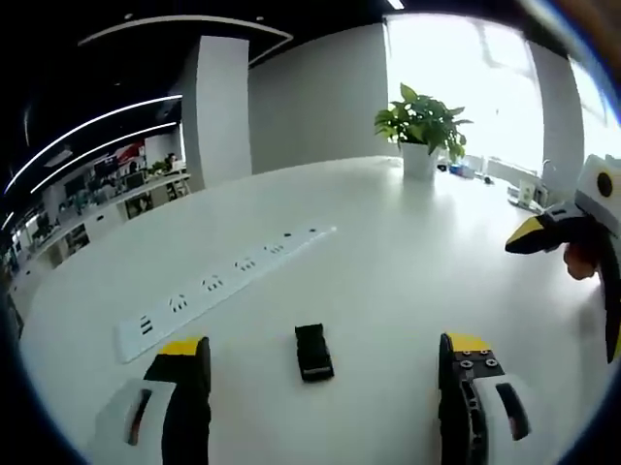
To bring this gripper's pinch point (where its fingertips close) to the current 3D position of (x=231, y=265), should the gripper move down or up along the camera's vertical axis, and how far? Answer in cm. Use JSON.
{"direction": "up", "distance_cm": 2.4}

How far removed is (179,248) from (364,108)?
236.5cm

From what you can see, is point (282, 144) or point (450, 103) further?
point (282, 144)

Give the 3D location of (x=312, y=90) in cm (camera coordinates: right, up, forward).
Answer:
(-8.4, 199.0, 213.5)

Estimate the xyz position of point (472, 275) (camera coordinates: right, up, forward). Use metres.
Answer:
(0.169, -0.036, 0.180)

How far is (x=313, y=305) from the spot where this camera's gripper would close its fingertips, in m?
0.042

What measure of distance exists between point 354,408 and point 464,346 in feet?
0.225

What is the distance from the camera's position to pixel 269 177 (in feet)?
2.351

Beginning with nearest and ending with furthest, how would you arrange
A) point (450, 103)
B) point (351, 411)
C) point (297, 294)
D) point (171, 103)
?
point (351, 411)
point (297, 294)
point (450, 103)
point (171, 103)

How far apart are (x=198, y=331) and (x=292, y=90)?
3089 millimetres

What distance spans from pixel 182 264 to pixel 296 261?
0.153 m

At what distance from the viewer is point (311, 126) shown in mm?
2385

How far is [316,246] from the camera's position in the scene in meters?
0.253

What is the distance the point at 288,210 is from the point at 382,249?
200 mm

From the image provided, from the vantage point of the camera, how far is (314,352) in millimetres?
119

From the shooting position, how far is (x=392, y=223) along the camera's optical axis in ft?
1.001

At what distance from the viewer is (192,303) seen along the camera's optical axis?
6.50 inches

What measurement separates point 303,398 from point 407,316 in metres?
0.101

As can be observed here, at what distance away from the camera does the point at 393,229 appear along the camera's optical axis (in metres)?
0.287

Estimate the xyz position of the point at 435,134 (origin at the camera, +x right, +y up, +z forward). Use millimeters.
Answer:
(389, 366, 538)

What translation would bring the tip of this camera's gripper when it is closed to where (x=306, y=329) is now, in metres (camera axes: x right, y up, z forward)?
(-0.007, -0.011, 0.012)

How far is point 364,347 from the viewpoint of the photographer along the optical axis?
0.127 m

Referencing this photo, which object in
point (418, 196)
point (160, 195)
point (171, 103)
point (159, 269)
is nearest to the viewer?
point (159, 269)

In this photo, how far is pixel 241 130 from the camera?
183.4 cm

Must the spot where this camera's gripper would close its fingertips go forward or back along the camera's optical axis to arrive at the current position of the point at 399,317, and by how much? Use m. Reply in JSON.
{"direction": "forward", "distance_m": 0.023}

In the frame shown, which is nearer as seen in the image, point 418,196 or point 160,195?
point 418,196
